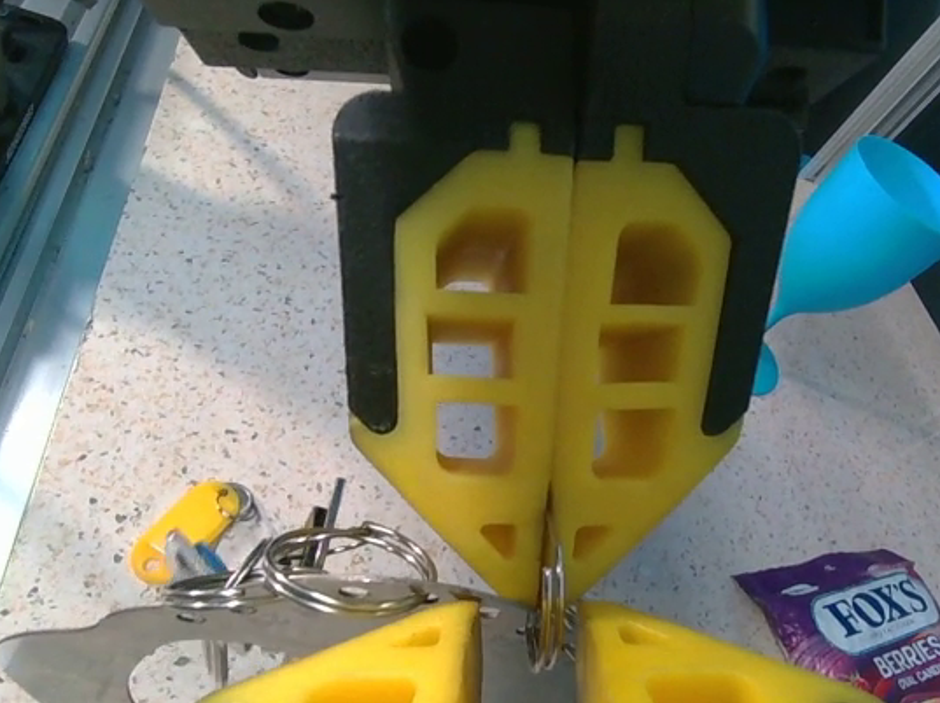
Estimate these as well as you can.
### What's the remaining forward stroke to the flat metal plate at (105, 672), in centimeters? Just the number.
2.3

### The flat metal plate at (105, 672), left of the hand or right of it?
left

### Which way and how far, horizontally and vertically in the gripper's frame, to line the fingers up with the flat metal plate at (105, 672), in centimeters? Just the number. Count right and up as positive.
[-8.1, -3.5]

